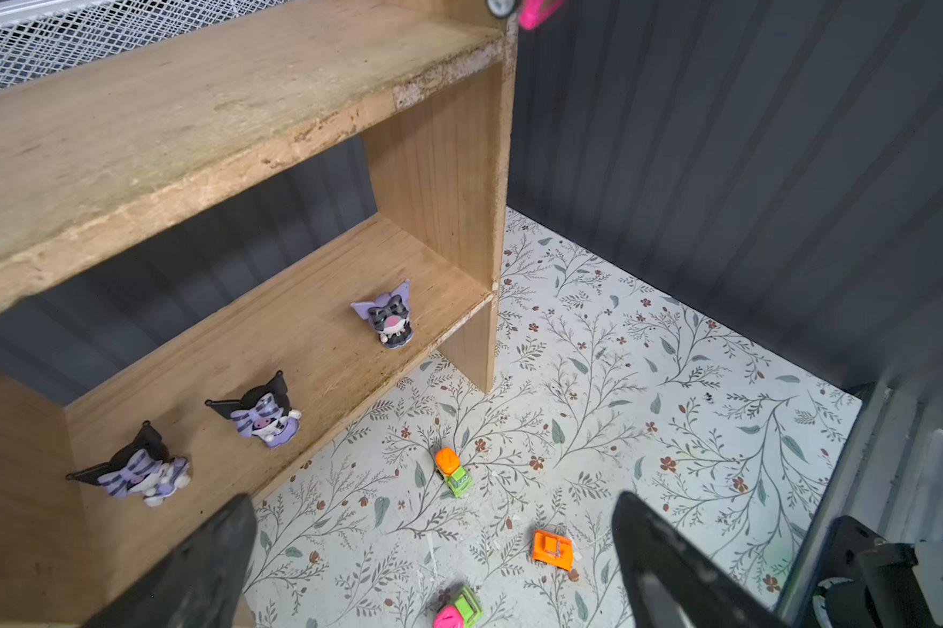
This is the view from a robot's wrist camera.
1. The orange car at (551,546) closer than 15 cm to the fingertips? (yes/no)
no
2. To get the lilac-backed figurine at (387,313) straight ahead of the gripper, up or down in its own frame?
down
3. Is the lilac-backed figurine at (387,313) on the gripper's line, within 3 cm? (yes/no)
no
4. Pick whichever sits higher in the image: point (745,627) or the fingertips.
the fingertips
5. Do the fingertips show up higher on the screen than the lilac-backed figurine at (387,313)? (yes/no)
no
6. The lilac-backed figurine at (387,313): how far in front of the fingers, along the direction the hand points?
0.208 m
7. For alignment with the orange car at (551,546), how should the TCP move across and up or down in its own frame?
right: 0.132 m, down: 0.304 m
